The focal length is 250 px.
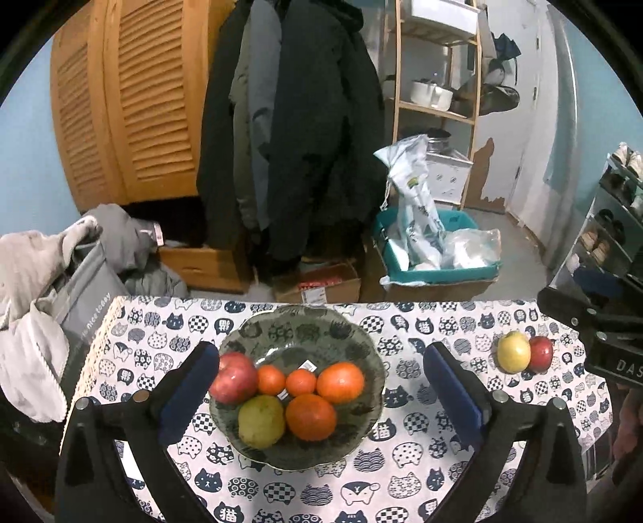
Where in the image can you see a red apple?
(541, 353)

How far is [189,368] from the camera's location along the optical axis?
8.1 cm

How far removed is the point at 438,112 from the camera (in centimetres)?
59.9

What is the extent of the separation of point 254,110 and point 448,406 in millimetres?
559

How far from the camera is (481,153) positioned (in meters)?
1.321

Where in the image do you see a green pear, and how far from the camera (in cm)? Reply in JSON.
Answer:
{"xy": [261, 421], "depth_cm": 25.1}

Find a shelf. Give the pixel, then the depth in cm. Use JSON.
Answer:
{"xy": [435, 112], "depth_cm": 60.1}

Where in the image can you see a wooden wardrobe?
(133, 101)

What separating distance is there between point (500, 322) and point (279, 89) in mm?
666

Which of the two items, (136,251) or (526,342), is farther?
(136,251)

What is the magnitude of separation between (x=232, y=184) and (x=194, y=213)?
411 millimetres

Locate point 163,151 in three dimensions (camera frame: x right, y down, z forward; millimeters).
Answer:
(-450, -347, 547)

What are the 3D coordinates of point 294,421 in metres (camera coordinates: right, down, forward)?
(-0.030, 0.184, 0.261)

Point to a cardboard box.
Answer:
(318, 282)

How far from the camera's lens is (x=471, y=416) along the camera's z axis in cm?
6.0

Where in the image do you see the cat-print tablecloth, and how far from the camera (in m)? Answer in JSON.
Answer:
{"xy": [406, 475], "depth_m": 0.219}

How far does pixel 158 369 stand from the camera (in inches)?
13.38

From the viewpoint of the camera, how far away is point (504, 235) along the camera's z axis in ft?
4.470

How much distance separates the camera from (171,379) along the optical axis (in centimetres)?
7.3

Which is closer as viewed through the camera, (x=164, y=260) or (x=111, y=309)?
(x=111, y=309)

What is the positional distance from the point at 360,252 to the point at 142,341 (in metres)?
0.678

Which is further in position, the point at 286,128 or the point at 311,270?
the point at 311,270

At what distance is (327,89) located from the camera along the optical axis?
0.425 meters
